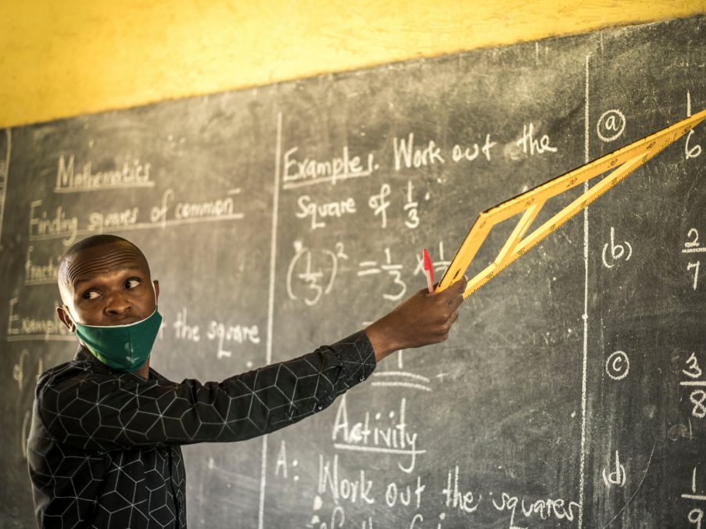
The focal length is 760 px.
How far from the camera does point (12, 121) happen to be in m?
3.80

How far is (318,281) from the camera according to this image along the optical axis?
107 inches

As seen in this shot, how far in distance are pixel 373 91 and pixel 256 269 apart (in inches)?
31.2

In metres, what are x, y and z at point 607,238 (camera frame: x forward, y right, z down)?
(2.17, 0.72, -0.07)

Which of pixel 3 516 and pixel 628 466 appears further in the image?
pixel 3 516

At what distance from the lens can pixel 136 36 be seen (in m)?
3.42

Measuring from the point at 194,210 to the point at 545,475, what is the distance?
1701mm

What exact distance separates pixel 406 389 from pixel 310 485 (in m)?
0.50

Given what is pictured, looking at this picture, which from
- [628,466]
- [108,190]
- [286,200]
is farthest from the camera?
[108,190]

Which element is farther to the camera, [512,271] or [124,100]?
[124,100]

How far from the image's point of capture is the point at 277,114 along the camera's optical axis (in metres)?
2.91

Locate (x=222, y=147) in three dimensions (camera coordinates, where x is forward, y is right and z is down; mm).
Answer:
(3054, -525, -469)

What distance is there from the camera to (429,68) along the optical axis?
256 cm

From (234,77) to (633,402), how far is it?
6.39ft

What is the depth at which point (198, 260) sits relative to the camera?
3.05 m

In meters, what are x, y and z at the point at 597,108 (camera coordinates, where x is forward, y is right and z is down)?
(2.24, 0.71, -0.45)

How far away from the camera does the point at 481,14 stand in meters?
2.50

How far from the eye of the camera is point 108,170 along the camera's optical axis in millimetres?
3387

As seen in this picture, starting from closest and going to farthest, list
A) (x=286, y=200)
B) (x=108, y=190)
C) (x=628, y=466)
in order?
(x=628, y=466) < (x=286, y=200) < (x=108, y=190)

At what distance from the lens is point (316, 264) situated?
273 cm

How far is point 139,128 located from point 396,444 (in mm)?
1799

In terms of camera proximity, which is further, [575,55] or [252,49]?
[252,49]

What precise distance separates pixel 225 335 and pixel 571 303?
134 cm
